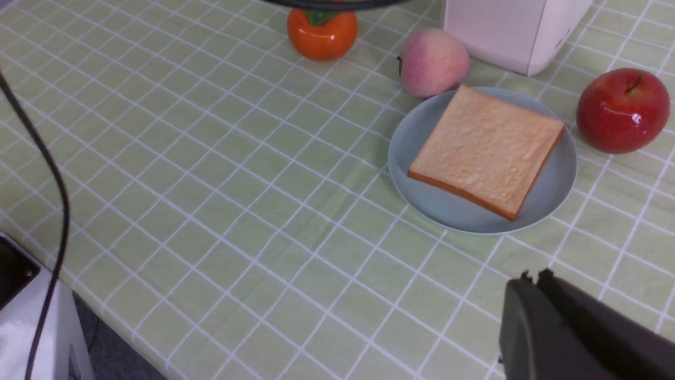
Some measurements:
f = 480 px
Question: Looking at the picture, what's the actual width of the slice at x=481, y=159?
Answer: Looks like 11.2 cm.

